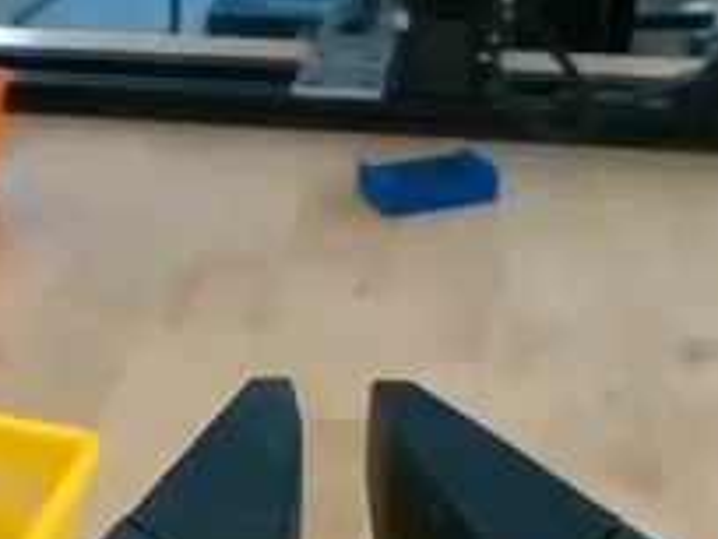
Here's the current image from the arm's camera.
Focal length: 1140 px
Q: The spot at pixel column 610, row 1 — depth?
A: 97.3cm.
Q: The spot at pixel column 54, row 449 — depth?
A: 28.4cm.
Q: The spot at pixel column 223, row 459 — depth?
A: 8.6cm.
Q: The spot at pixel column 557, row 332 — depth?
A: 45.8cm.
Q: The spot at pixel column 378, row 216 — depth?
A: 55.0cm.
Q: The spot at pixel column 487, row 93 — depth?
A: 65.6cm.
